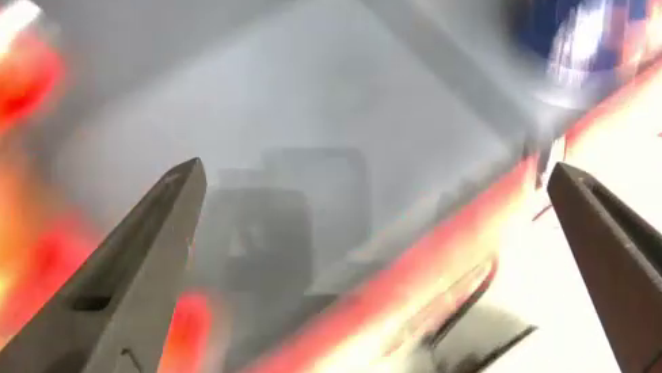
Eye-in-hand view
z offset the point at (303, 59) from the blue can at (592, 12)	4.7 centimetres
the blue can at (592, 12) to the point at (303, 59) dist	13.2 centimetres
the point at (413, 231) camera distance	19.3 centimetres
